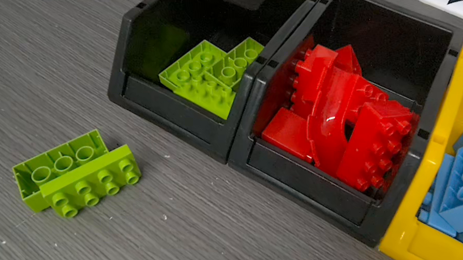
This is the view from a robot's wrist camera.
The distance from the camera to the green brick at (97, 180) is 25.8 centimetres.
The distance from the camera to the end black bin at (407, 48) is 30.9 centimetres.
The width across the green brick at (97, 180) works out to 3.0 centimetres.
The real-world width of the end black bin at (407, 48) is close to 11.8 centimetres.
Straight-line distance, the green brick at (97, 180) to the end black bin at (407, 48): 27.5 centimetres.
